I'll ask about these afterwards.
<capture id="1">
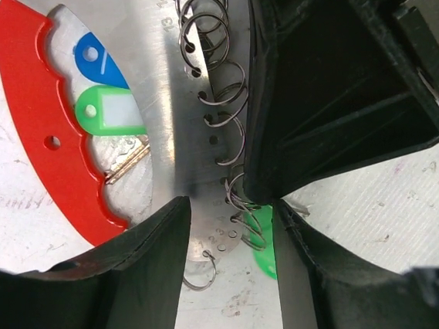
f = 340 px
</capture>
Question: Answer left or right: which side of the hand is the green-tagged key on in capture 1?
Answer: left

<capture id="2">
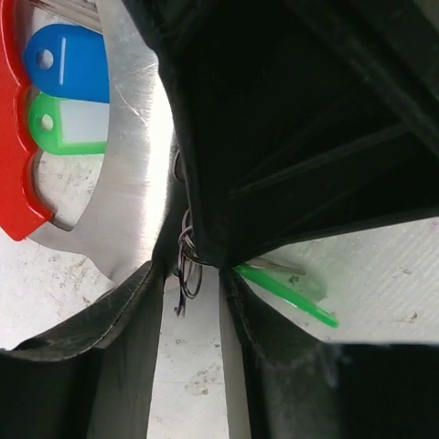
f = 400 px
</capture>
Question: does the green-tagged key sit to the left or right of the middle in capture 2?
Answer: left

